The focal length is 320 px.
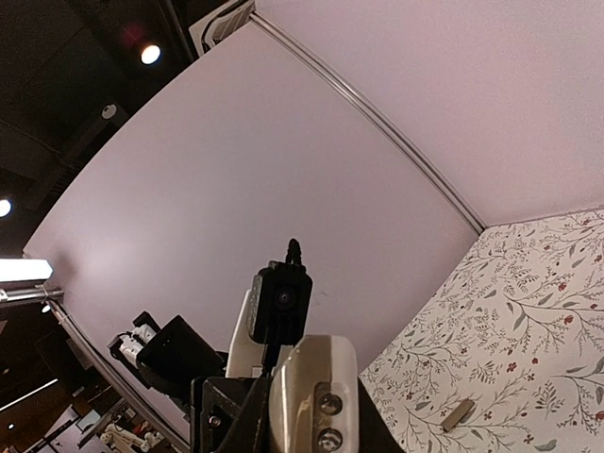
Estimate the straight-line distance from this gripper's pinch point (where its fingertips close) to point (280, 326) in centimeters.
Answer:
10.8

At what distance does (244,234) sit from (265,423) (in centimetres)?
73.7

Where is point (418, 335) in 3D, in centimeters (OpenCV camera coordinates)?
(25.7, 24.5, 66.1)

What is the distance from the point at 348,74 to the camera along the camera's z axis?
2.649ft

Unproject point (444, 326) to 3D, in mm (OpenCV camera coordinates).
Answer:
(294, 209, 608)

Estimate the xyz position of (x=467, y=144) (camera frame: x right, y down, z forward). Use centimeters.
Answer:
(37.3, -18.4, 65.2)

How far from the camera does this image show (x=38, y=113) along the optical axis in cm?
184.6

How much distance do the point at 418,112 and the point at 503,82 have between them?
0.28 m

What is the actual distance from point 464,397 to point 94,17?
2852 mm

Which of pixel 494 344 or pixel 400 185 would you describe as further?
pixel 400 185

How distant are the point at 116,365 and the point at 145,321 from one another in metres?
0.45

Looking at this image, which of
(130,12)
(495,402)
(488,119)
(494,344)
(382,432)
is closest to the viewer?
(382,432)

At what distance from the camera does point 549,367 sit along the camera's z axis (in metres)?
0.30

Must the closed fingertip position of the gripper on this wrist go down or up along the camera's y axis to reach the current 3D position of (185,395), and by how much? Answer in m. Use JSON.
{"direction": "down", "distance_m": 0.089}

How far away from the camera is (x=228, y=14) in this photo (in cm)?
213.1

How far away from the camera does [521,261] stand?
0.53m

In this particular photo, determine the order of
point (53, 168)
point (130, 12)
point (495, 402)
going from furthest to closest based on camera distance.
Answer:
point (53, 168), point (130, 12), point (495, 402)

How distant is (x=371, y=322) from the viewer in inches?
31.25

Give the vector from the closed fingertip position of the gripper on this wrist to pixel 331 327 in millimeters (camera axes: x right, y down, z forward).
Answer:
(71, 206, 693)

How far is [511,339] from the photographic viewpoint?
1.321 ft

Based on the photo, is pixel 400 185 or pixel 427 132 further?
pixel 400 185

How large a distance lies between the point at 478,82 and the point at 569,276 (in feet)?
1.23

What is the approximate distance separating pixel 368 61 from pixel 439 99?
20.5 centimetres

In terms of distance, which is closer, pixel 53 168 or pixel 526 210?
pixel 526 210

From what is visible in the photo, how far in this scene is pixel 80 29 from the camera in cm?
167.4

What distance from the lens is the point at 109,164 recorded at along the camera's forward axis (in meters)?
0.78

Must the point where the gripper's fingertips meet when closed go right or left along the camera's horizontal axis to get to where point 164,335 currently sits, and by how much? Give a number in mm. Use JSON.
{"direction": "left", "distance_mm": 114}
